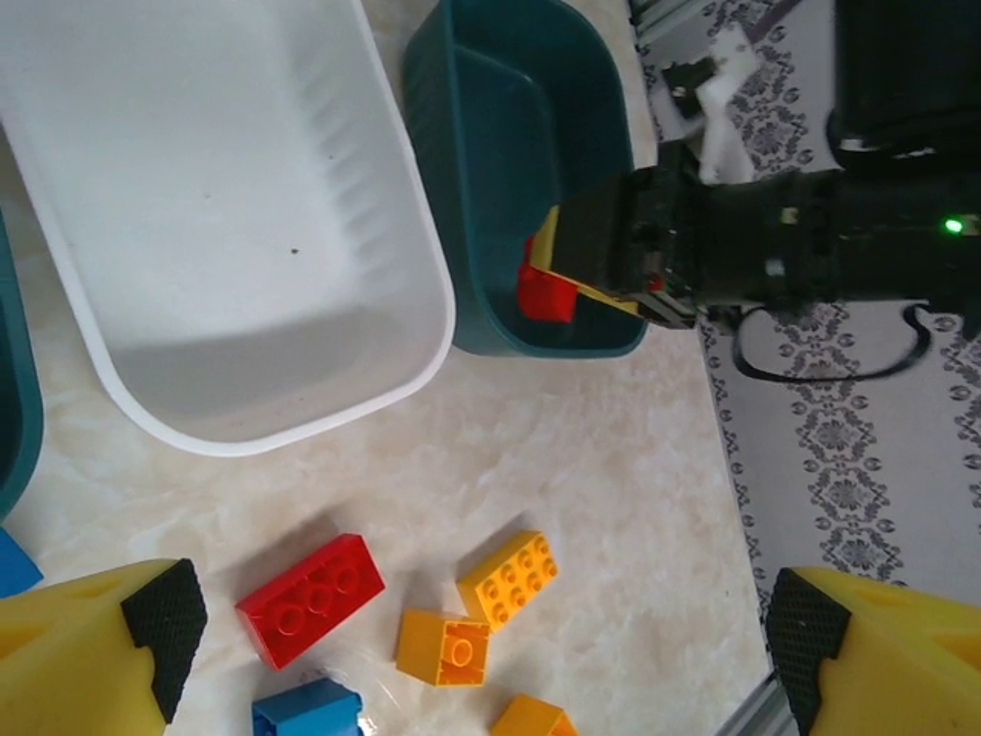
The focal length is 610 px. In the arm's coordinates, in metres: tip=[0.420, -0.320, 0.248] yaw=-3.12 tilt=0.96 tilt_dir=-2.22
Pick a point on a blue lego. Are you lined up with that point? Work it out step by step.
Blue lego: pixel (318, 709)
Where the gripper would land, going straight down: (134, 542)
Error right in the picture ≈ 0.076 m
Error up in the picture ≈ -0.072 m
Picture right, in the arm's axes = (cos(yaw), sin(yaw)) = (cos(-3.12), sin(-3.12)) = (-1.000, -0.022)
Picture up, in the arm's axes = (-sin(yaw), cos(yaw)) = (0.022, -1.000)
Move = error right × picture right + error up × picture up = 0.076 × (-1.000, -0.022) + (-0.072) × (0.022, -1.000) = (-0.078, 0.070) m
Goal = tip + move = (0.420, -0.320) + (-0.078, 0.070) = (0.342, -0.250) m
Distance to move = √((-0.078)² + 0.070²) = 0.105 m
Lined up (within 0.02 m)? 0.105 ≥ 0.02, so no
